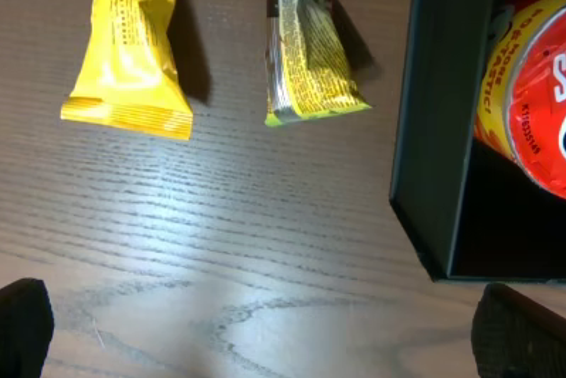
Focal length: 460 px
Which half of the frame is the better place to drop a tool that must not touch the yellow packet at (139, 22), right or left?
A. left
B. right
Answer:
B.
Suppose I flip the picture like a mirror. Where does the yellow packet at (139, 22) land relative to the yellow-green packet at (308, 22): left or right?
A. right
B. left
Answer:
A.
